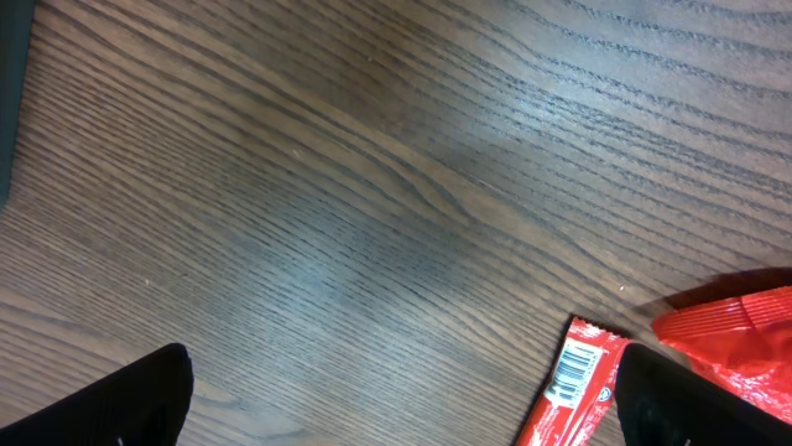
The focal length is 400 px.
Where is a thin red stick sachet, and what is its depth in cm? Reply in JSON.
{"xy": [576, 400], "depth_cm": 19.1}
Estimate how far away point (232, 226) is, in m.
0.177
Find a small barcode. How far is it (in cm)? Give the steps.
Position in the image: (582, 354)
Opposite edges: (556, 367), (588, 380)
Size in pixels = √((588 − 556)² + (380 − 367)²) = 35 px
Physical size ≈ 1.6 cm
Depth = focal length × physical size / size in pixels = 400 × 1.6 / 35 = 18.3 cm
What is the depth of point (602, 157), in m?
0.154
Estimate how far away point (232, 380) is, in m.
0.209
